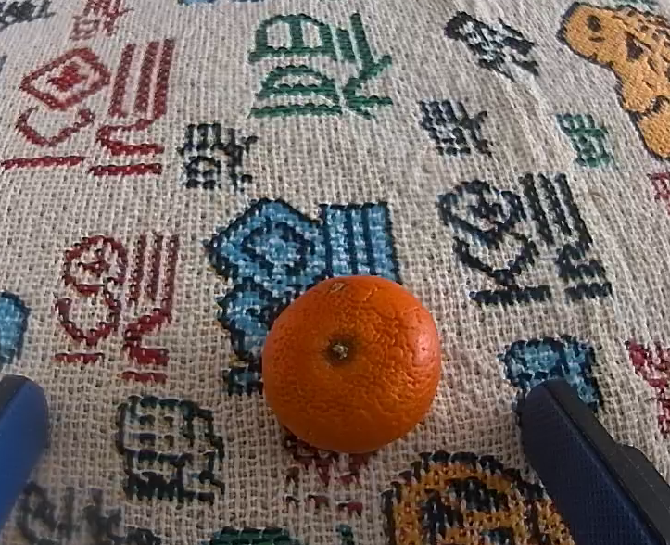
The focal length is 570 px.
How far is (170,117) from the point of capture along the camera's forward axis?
156 millimetres

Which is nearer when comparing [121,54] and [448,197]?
[448,197]

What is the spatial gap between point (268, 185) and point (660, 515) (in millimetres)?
115

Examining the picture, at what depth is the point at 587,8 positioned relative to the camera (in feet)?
0.673

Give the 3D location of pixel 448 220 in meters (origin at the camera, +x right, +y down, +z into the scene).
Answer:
(0.029, -0.013, 0.143)

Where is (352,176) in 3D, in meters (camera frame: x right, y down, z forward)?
(0.005, -0.025, 0.148)

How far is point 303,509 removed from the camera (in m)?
0.104

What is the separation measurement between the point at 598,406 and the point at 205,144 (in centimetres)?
12.0

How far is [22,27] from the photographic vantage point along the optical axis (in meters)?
0.178

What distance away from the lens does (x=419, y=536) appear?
102 mm

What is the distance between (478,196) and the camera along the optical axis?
0.147 m

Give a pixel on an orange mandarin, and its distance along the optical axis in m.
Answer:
(351, 362), 0.095 m

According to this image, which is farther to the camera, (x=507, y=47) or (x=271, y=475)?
(x=507, y=47)

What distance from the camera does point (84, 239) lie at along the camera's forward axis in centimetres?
13.2

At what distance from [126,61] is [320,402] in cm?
13.3

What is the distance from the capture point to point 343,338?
97mm

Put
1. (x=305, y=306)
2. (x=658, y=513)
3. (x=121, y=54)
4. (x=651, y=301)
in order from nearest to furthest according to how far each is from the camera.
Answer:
(x=658, y=513)
(x=305, y=306)
(x=651, y=301)
(x=121, y=54)

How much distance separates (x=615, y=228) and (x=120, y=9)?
0.183m

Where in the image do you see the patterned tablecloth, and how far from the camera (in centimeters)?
(289, 73), 16.9 centimeters
